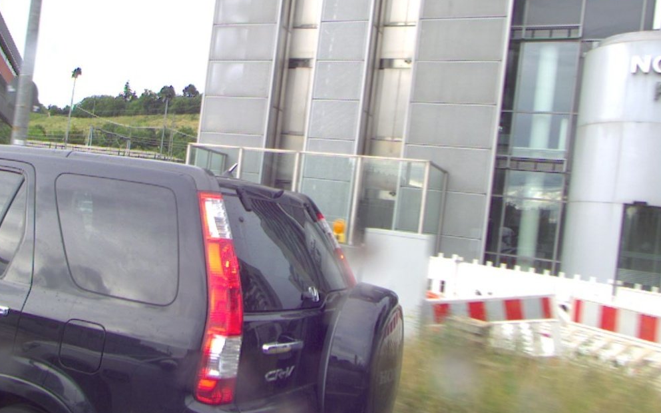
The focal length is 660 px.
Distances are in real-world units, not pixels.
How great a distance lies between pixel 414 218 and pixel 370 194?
2.26 metres

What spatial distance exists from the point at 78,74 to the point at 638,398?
43627mm

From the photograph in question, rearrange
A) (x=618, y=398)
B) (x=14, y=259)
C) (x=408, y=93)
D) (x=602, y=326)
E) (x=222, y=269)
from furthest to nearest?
(x=408, y=93) > (x=602, y=326) > (x=618, y=398) > (x=14, y=259) > (x=222, y=269)

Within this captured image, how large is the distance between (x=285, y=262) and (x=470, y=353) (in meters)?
4.75

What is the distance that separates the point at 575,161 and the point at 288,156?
8531mm

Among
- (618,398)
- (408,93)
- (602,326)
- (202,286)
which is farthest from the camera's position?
(408,93)

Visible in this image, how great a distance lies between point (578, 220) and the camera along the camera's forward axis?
1811 centimetres

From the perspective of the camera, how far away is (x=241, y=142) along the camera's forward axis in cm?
2100

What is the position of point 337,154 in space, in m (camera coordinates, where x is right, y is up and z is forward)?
(0.14, 1.51, 19.96)

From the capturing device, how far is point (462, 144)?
18.6 meters

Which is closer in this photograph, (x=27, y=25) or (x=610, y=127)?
(x=27, y=25)

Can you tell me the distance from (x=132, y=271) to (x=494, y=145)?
16.8 meters

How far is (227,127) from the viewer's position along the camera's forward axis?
2122 cm

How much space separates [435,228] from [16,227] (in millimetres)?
16499

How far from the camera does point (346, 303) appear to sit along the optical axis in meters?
2.62

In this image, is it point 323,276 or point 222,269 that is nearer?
point 222,269

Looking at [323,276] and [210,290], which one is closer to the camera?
[323,276]

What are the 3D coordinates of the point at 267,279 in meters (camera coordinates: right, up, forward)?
(-0.22, -0.24, 2.27)

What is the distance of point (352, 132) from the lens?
1983cm

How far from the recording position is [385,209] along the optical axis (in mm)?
20648

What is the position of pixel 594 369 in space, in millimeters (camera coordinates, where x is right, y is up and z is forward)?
(2467, -1494, 6630)

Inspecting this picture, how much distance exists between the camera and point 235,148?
18.4 metres

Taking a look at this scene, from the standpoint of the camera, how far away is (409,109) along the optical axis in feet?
63.1
